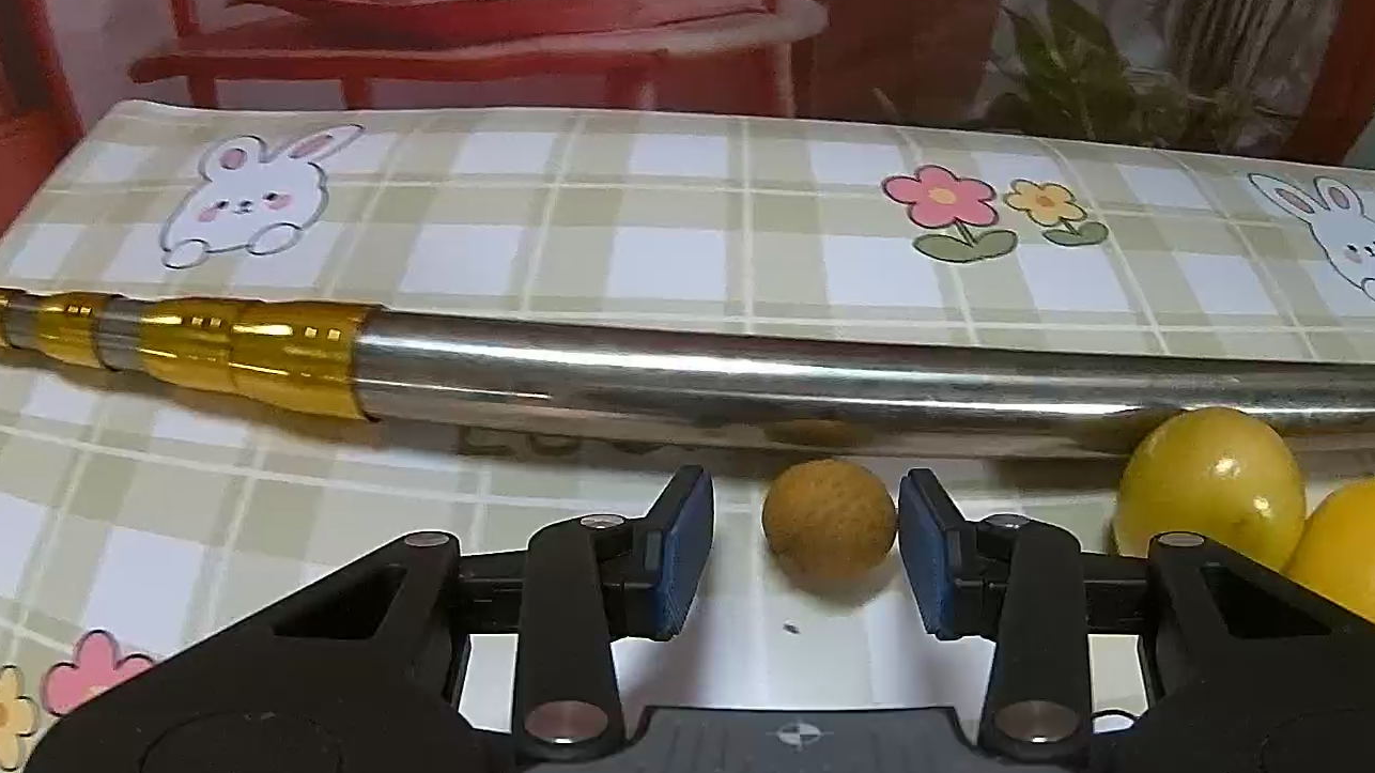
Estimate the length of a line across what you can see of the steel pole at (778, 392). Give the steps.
True size: about 2.5 cm
Edge pixels: (775, 448), (781, 340)
Size in pixels = sqrt((781 - 775)^2 + (448 - 340)^2) = 108 px
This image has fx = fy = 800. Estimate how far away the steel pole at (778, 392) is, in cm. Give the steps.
Depth = focal length * true size / size in pixels = 800 * 2.5 / 108 = 18.5 cm
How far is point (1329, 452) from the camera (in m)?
0.21
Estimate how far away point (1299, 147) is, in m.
0.56
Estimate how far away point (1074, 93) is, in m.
0.53
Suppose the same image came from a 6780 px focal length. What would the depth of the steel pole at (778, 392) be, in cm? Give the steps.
Depth = focal length * true size / size in pixels = 6780 * 2.5 / 108 = 156.9 cm
